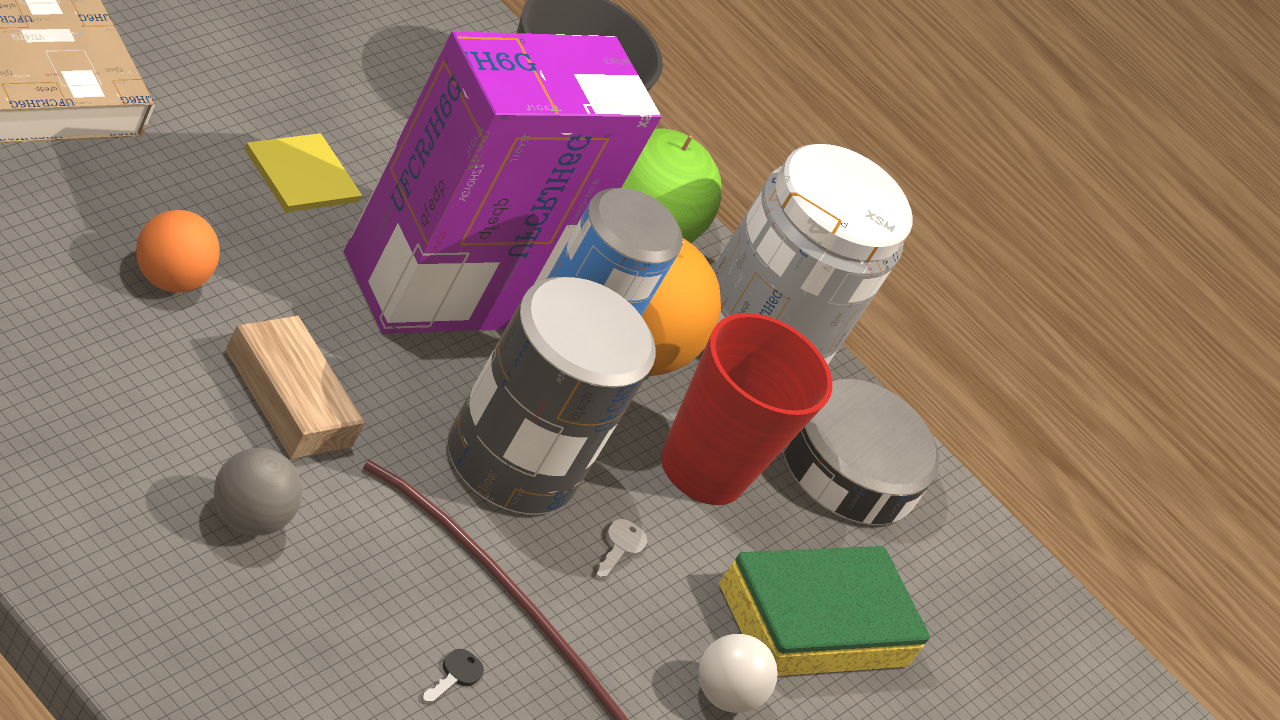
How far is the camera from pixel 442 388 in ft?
5.09

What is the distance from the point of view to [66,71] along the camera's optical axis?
5.121 feet

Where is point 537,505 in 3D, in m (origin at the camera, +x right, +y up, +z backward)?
(-0.053, -0.075, -1.505)

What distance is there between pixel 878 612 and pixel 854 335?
5.318 ft

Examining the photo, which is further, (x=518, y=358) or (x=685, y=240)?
(x=685, y=240)

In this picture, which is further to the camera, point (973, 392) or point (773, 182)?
point (973, 392)

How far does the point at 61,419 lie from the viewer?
4.676ft

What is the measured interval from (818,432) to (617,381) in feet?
0.63

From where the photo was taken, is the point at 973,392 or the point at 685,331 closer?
the point at 685,331

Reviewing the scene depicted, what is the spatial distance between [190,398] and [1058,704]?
498 mm

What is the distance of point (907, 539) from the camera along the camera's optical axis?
5.330 ft

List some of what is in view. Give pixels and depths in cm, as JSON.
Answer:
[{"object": "jar", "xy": [816, 244], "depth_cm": 159.8}, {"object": "block", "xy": [294, 386], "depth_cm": 147.5}]

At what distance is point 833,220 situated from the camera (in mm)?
1593

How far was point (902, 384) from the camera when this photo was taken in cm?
311.9

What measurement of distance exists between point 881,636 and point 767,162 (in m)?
1.81

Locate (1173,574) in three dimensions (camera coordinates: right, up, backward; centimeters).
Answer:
(56.7, -22.8, -308.9)

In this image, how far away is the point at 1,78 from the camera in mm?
1536

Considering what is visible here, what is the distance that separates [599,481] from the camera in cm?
155.3
